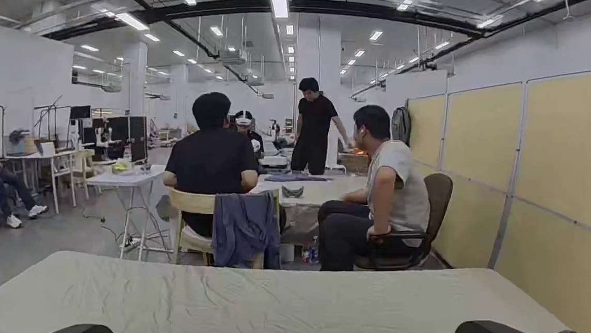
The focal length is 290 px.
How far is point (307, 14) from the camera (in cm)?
613.7
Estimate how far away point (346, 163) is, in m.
6.48
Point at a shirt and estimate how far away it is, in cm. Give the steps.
Pixel: (411, 205)
Opposite edges: (395, 140), (399, 231)
Span in the image = sqrt((399 - 395)**2 + (231 - 140)**2) = 91 px
True span ~ 45.0 cm
Distance = focal length * true span / span in the image = 290 * 45.0 / 91 = 143.4 cm
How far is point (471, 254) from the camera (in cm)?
171.7
